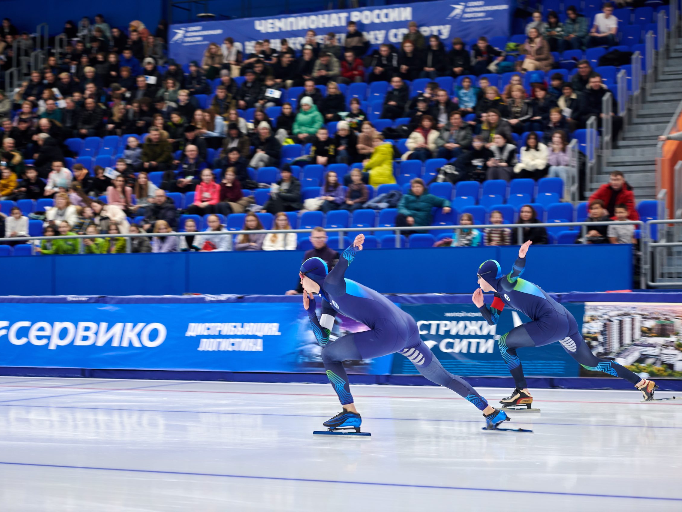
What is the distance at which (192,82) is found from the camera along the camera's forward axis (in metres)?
19.3

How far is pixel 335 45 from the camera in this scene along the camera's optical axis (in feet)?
61.4

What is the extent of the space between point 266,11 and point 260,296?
13678mm

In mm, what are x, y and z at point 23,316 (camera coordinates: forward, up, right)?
(12263, -875, -4621)

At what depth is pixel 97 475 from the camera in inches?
184

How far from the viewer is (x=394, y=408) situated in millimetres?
8048

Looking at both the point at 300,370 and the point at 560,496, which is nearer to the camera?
the point at 560,496

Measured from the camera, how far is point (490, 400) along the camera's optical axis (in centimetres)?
875

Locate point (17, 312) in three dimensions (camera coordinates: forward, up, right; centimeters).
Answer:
(1231, -83, -473)

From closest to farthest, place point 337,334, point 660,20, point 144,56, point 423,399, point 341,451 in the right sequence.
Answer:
point 341,451
point 423,399
point 337,334
point 660,20
point 144,56

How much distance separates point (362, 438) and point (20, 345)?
7.65 meters

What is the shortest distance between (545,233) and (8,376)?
786 cm

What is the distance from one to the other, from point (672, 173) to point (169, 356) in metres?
7.79

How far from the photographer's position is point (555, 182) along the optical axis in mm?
13039

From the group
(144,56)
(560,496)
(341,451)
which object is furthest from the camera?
(144,56)

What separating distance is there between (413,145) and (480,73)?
281 cm

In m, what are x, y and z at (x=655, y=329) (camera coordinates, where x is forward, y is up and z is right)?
(9.70, -0.83, 3.58)

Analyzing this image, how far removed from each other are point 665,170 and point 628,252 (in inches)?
87.6

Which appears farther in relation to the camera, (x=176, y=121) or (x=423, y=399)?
(x=176, y=121)

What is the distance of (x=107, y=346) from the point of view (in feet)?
38.3

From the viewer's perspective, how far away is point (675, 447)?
5.65 metres

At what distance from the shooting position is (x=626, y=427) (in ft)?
21.9

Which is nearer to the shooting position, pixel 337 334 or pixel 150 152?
pixel 337 334
